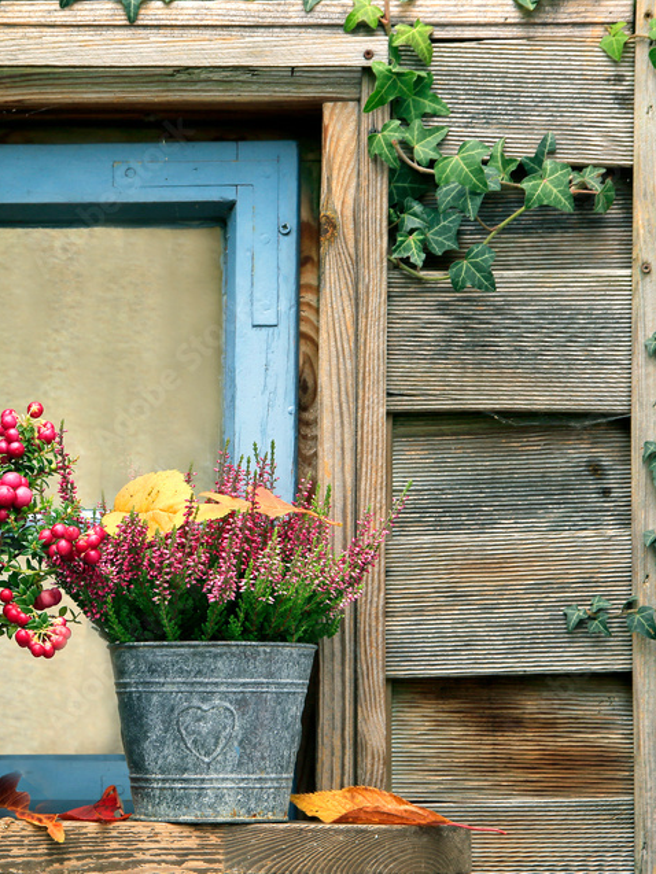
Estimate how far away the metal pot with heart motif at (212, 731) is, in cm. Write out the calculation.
Endpoints: (109, 647), (316, 647)
True span ≈ 29.2 cm
Span in pixels = 316 - 109 = 207 px
Focal length ≈ 2870 px
Depth = focal length × true span / span in pixels = 2870 × 29.2 / 207 = 404.9 cm
